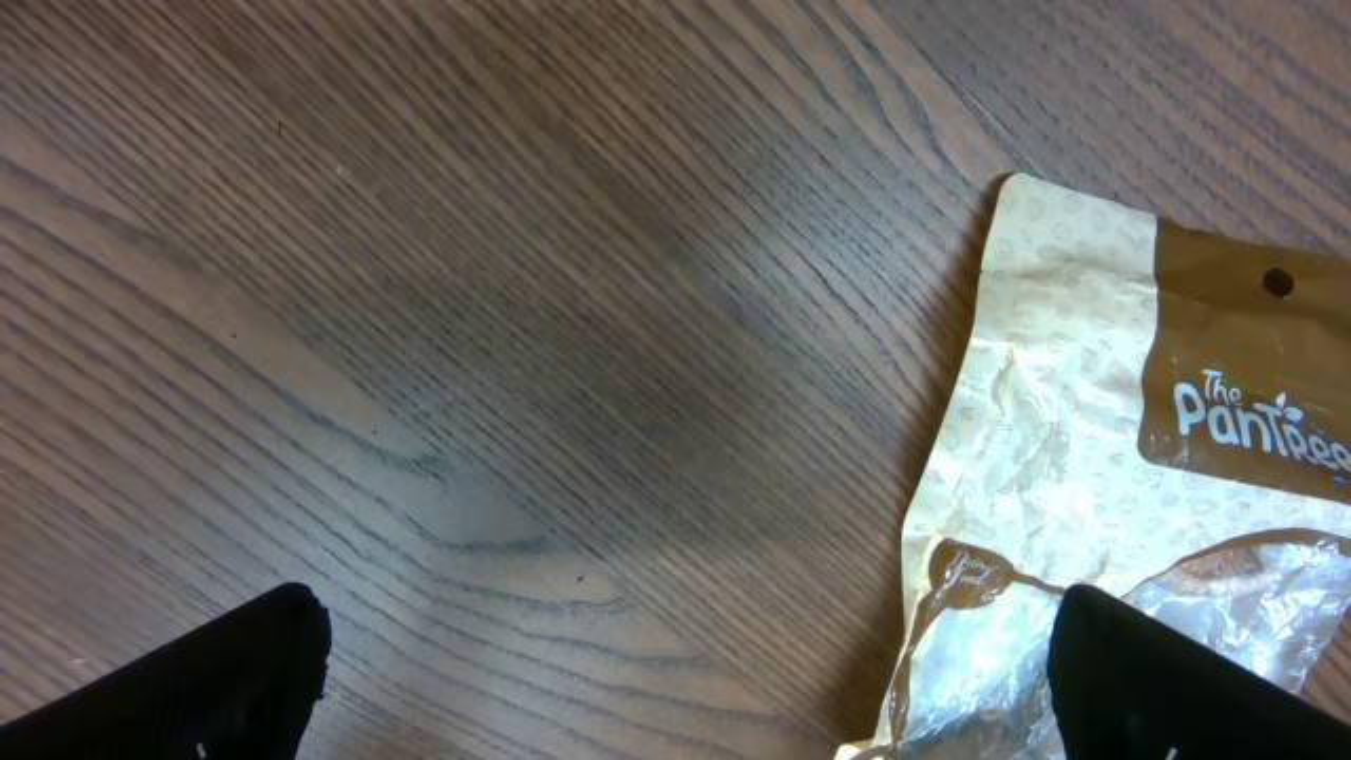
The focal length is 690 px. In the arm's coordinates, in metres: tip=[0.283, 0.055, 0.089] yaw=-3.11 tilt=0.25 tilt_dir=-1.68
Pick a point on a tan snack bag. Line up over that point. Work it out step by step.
Tan snack bag: pixel (1136, 473)
Spot straight below the gripper: (664, 426)
Error right in the picture: about 0.138 m
Error up in the picture: about -0.015 m
Picture right, in the arm's axes = (cos(yaw), sin(yaw)) = (cos(-3.11), sin(-3.11)) = (-1.000, -0.032)
Picture up, in the arm's axes = (-sin(yaw), cos(yaw)) = (0.032, -1.000)
Move = error right * picture right + error up * picture up = 0.138 * (-1.000, -0.032) + (-0.015) * (0.032, -1.000) = (-0.138, 0.011) m
Goal = tip + move = (0.283, 0.055) + (-0.138, 0.011) = (0.145, 0.066) m
Length of the move = sqrt((-0.138)^2 + 0.011^2) = 0.138 m
Lined up to begin with (within 0.02 m)? 0.138 >= 0.02, so no
